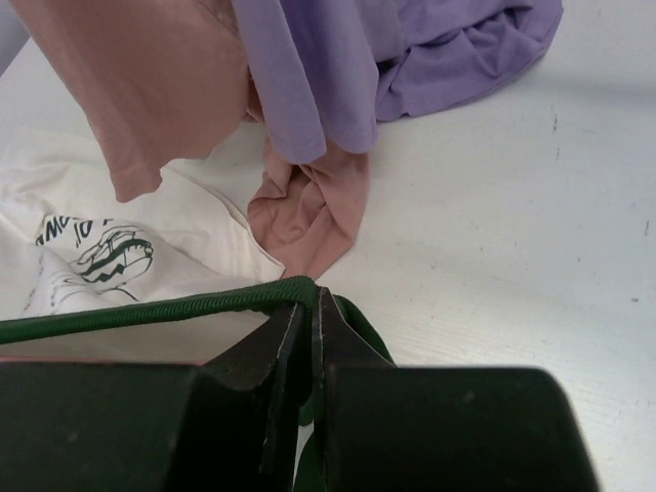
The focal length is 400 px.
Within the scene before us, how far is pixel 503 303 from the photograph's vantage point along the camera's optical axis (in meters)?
0.35

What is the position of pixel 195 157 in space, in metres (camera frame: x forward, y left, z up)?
(0.359, 0.119, 0.085)

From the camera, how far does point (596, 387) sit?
311mm

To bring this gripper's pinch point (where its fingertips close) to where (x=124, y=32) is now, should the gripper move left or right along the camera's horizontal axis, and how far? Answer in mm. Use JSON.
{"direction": "left", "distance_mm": 116}

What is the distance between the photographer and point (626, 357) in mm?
315

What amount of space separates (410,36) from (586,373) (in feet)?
1.28

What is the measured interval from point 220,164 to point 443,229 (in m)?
0.27

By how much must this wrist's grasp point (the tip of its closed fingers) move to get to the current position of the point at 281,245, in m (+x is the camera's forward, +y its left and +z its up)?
(0.264, 0.042, 0.023)

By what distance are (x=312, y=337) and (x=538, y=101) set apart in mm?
432

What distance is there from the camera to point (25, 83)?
2.061 ft

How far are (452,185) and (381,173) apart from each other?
7.4 centimetres

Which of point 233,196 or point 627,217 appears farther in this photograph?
point 233,196

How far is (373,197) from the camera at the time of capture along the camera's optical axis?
1.373 ft

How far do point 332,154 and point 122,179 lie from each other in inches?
7.61

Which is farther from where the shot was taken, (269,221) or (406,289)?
(269,221)

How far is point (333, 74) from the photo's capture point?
26.8cm

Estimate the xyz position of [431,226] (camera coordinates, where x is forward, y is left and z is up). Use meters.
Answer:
(0.393, -0.100, 0.025)

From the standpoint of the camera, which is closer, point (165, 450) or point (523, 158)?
point (165, 450)

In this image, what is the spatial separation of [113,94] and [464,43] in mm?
367

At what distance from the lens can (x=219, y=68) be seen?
0.27 metres

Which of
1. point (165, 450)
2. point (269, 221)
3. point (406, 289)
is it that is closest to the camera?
point (165, 450)

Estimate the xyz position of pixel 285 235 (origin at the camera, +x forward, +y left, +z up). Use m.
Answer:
(0.416, 0.044, 0.017)

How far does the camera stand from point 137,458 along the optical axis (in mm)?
30

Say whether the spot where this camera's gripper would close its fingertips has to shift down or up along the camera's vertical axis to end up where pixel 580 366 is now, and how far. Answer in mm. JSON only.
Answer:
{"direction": "down", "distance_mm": 75}

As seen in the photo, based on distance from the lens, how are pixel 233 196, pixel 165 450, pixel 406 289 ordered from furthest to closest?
pixel 233 196
pixel 406 289
pixel 165 450

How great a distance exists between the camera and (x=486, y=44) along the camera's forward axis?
0.44 metres

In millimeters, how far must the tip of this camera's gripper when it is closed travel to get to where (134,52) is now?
210
